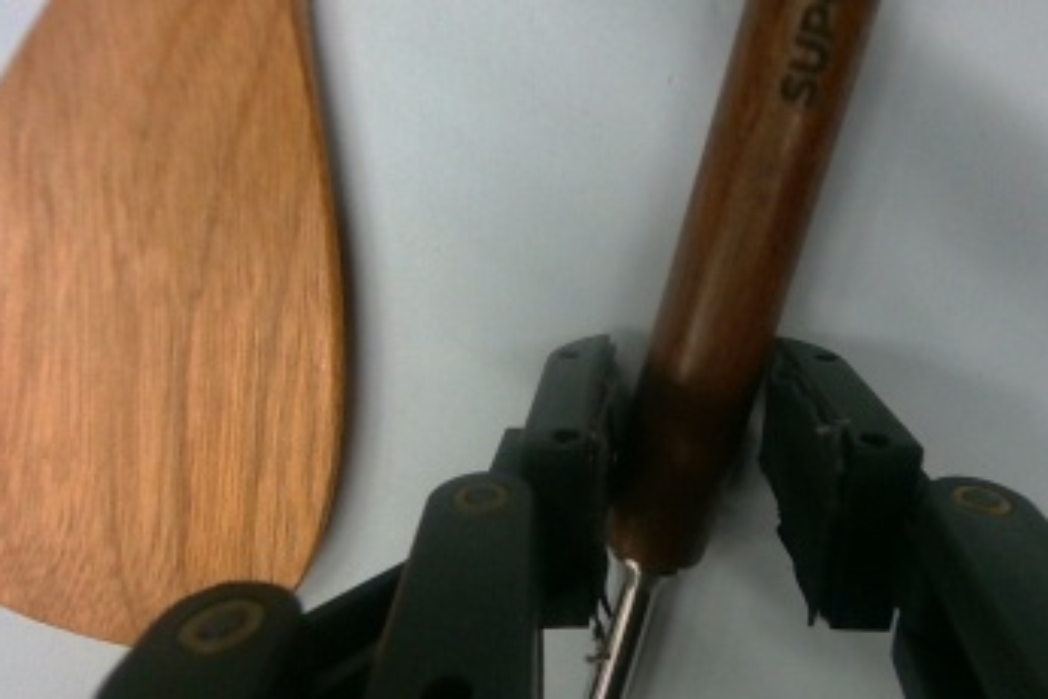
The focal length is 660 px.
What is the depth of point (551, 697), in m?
0.110
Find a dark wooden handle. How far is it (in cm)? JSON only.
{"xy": [742, 259], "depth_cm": 8.4}
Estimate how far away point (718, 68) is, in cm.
10.0
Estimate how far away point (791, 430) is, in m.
0.083
